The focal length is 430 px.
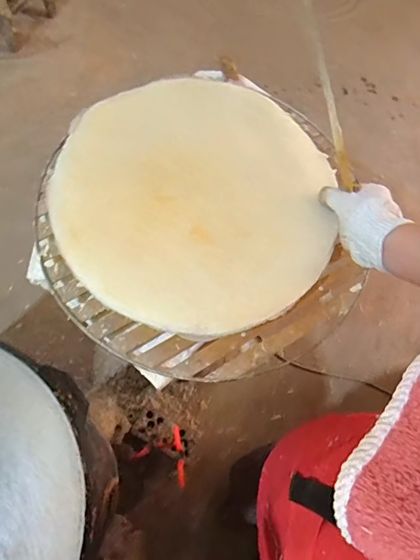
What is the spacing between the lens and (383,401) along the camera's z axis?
137.2 centimetres

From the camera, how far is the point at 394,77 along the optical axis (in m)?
2.040

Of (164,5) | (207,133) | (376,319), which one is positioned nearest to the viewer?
(207,133)

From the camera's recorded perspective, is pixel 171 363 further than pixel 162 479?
No

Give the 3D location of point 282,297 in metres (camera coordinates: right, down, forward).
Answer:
(0.092, 0.023, 0.548)

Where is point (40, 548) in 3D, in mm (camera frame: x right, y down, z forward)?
(-162, 256, 410)

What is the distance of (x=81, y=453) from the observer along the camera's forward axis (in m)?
0.453

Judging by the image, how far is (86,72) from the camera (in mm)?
1691

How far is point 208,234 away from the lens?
0.566 meters

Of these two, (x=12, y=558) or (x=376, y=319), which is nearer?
(x=12, y=558)

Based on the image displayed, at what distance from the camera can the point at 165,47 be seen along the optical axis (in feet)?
6.398

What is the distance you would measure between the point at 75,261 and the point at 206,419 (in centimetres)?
94.1

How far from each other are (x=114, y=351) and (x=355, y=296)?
1.079 feet

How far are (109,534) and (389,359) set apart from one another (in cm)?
111.4

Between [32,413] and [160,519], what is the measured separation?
38.62 inches

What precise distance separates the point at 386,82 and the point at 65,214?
1.966 meters

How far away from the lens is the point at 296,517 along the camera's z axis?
0.547 m

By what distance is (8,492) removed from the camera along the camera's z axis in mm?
425

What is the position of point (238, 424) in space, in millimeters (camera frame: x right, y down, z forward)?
(89, 458, 1357)

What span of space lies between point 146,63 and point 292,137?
5.130 ft

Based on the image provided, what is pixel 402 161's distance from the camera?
184.1cm

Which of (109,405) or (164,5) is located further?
(164,5)

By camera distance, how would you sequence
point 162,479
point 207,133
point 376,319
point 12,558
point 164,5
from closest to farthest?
point 12,558 < point 207,133 < point 162,479 < point 376,319 < point 164,5
